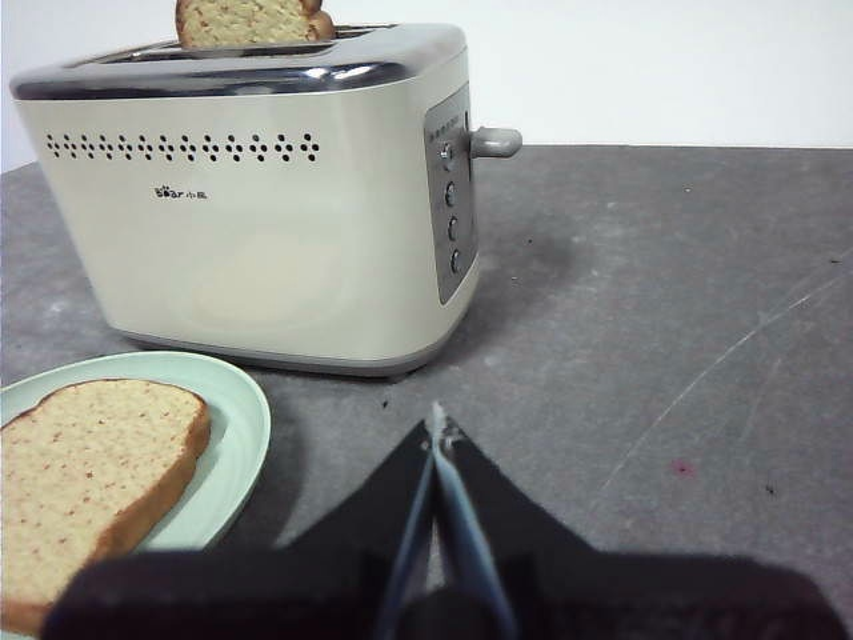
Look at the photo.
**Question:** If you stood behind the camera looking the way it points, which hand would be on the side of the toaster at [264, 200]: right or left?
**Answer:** left

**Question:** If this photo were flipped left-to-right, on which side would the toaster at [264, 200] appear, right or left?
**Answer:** right

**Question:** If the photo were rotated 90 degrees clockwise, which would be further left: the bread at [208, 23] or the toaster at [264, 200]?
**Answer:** the toaster

